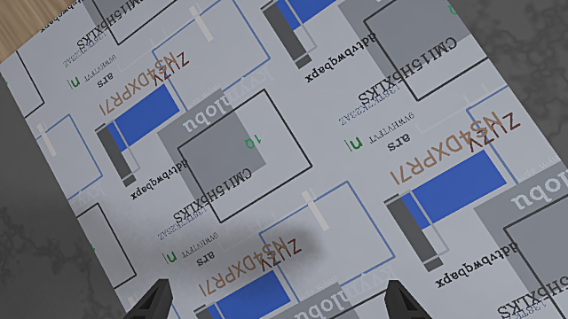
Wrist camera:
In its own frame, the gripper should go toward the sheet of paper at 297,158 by 0.8 centimeters right and 2.5 centimeters up.
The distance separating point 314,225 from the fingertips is 3.9 centimeters.
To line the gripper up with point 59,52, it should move 12.0 centimeters left and 6.1 centimeters up.
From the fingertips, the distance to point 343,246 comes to 4.2 centimeters.
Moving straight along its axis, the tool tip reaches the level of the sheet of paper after 5.3 centimeters.
